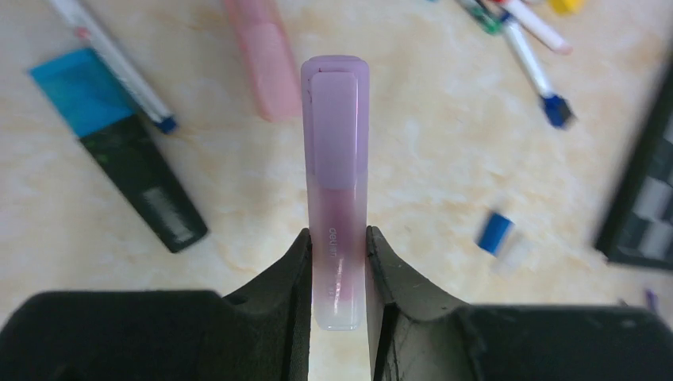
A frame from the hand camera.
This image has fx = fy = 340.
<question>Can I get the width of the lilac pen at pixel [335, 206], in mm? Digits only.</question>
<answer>22</answer>
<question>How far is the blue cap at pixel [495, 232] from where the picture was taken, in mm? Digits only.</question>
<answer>269</answer>
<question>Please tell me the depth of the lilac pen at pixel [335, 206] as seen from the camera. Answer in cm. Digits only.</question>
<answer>12.9</answer>
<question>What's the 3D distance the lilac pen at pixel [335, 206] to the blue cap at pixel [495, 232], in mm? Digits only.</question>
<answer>189</answer>
